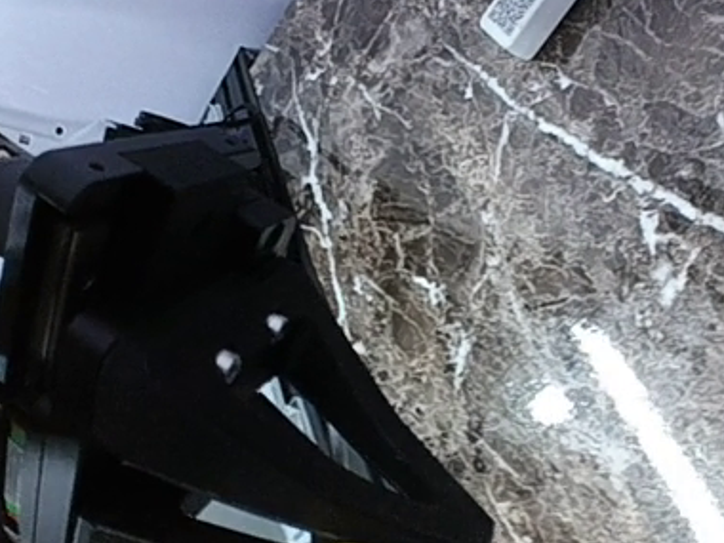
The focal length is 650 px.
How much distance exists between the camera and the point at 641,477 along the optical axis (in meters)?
0.242

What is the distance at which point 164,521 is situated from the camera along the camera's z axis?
0.120m

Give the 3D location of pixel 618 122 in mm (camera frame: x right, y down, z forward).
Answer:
(118, -69, 280)

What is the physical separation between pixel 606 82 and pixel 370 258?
19.0cm

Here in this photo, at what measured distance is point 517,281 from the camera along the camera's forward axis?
0.316 metres

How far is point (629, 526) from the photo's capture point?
0.790ft

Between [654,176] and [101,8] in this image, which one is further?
[101,8]

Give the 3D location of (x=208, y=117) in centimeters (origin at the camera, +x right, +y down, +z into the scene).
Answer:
(-17.7, -17.4, 71.9)

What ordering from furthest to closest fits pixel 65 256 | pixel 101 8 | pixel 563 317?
pixel 101 8
pixel 563 317
pixel 65 256

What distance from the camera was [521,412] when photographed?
30.0cm

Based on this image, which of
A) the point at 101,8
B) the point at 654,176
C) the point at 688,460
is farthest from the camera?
the point at 101,8

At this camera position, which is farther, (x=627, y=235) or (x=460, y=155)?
(x=460, y=155)

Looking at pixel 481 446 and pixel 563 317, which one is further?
pixel 481 446

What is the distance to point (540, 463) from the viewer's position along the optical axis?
0.286 metres

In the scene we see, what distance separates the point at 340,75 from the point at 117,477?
0.422 meters

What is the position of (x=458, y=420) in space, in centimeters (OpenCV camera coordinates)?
(4.9, 7.7, 33.2)

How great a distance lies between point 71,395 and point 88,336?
0.012 metres

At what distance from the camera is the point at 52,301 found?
10.8cm

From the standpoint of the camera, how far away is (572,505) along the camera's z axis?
266mm

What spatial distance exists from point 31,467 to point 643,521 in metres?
0.226

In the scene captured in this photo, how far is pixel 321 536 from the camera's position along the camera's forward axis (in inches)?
4.63

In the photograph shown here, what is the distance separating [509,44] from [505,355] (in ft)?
0.524

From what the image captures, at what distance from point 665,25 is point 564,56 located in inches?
2.38
